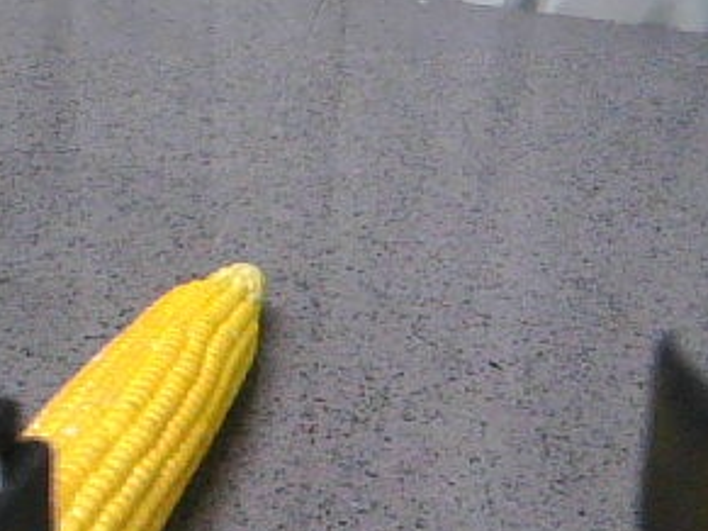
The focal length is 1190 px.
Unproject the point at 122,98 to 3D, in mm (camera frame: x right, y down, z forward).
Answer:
(-121, -87, 616)

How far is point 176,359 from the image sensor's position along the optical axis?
389mm

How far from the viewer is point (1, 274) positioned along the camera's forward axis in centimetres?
48.7

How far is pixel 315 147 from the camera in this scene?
0.592m

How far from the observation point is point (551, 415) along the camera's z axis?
44.9 cm

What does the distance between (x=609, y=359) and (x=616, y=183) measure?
138 millimetres

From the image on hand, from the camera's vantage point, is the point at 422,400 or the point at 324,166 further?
the point at 324,166

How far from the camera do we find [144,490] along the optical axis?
352 mm

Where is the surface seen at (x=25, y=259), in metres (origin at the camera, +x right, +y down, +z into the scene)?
(-0.136, -0.003, 0.496)

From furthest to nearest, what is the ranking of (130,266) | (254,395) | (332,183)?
(332,183) → (130,266) → (254,395)

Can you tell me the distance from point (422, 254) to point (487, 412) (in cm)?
10.0

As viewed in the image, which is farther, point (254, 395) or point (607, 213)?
point (607, 213)

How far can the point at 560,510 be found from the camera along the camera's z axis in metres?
0.413

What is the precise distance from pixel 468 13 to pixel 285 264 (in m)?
0.304

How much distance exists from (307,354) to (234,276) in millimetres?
43

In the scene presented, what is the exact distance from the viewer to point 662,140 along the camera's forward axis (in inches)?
24.89

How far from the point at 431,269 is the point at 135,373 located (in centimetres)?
17.6

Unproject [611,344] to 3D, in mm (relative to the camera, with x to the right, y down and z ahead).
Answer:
(103, 31, 488)

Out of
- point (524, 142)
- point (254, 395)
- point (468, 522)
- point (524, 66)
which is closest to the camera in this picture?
point (468, 522)

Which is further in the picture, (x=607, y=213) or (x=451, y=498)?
(x=607, y=213)

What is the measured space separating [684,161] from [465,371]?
216mm

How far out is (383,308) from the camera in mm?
493

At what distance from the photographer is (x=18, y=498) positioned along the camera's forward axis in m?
0.106
